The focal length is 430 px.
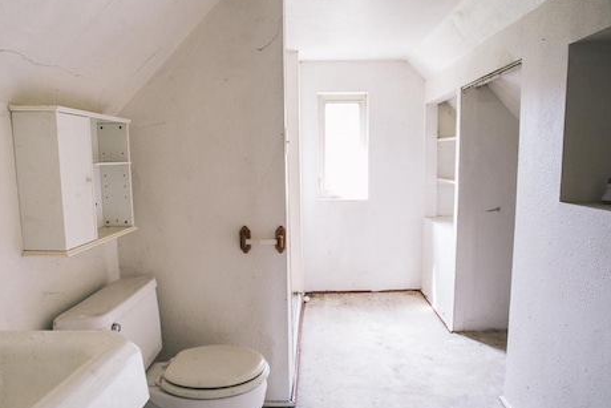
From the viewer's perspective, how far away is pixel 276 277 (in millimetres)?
2041

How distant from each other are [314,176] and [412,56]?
1.21 meters

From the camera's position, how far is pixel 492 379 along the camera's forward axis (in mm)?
2295

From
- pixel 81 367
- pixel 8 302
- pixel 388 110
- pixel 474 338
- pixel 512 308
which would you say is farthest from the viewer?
pixel 388 110

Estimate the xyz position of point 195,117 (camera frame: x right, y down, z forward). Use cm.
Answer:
(-50, -39, 199)

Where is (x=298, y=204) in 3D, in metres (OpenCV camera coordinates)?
(-0.05, 0.00, 3.09)

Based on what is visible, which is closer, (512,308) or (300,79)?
(512,308)

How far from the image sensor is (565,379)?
5.10 ft

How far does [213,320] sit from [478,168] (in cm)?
194

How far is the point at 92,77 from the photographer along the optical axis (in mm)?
1674

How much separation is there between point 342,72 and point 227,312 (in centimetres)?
228

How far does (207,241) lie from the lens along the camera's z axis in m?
2.05

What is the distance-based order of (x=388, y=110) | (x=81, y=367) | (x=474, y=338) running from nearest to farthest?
(x=81, y=367)
(x=474, y=338)
(x=388, y=110)

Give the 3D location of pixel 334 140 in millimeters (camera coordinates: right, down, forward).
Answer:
(251, -548, 3721)

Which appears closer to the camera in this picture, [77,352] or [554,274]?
[77,352]

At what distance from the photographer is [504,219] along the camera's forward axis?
9.31ft

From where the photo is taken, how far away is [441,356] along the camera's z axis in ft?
8.41

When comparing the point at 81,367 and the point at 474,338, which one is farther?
the point at 474,338

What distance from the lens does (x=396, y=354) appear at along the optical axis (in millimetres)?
2612

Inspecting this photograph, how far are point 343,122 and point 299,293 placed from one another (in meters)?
1.49

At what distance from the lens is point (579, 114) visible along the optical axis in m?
1.57

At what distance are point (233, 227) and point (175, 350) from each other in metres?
0.69

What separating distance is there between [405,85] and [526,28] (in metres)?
1.69
